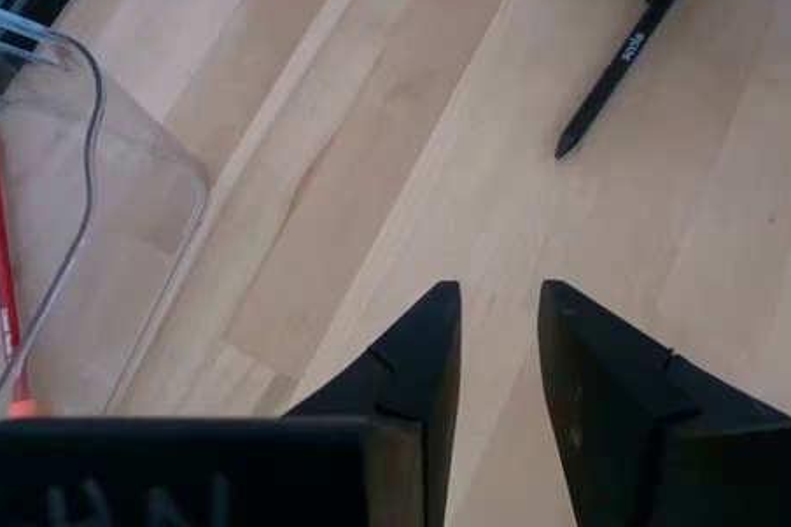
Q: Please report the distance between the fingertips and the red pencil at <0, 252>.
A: Looks like 0.312 meters.
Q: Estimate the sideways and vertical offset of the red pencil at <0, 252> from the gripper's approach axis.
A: You'd move 0.249 meters to the left and 0.064 meters down.
